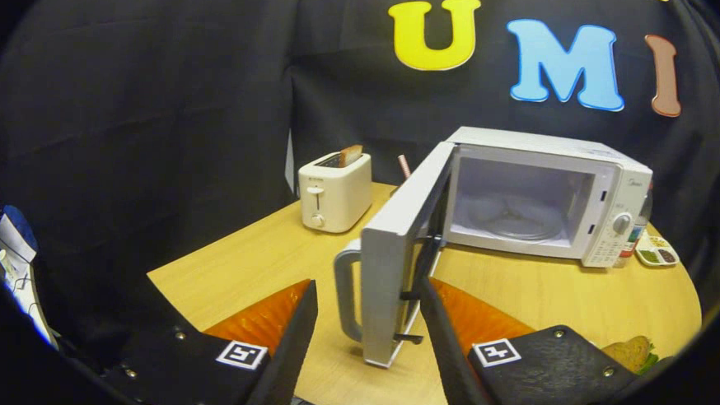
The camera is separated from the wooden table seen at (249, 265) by 51 centimeters.
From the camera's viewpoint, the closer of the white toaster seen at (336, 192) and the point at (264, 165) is the white toaster seen at (336, 192).
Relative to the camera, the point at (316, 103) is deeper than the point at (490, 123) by 27 centimeters.
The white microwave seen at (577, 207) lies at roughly 41 centimeters from the camera.
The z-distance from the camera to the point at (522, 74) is 59 centimeters.
